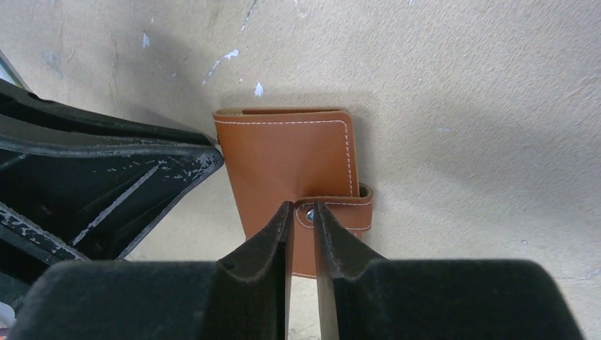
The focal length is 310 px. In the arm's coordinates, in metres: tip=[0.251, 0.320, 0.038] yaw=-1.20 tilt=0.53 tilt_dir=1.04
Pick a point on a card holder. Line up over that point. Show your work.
Card holder: pixel (286, 144)
Going straight down, the gripper lands at: (312, 191)
Gap right in the picture ≈ -0.014 m
Gap up in the picture ≈ 0.026 m
Picture right, in the arm's axes = (cos(yaw), sin(yaw)) = (cos(-1.20), sin(-1.20)) = (0.362, -0.932)
Picture up, in the arm's axes = (-sin(yaw), cos(yaw)) = (0.932, 0.362)
Move = gap right · picture right + gap up · picture up = -0.014 · (0.362, -0.932) + 0.026 · (0.932, 0.362) = (0.019, 0.022) m
Goal = tip + move = (0.251, 0.320) + (0.019, 0.022) = (0.270, 0.342) m
Distance to move = √(0.019² + 0.022²) = 0.029 m
Already lined up (within 0.02 m)? 0.029 ≥ 0.02, so no
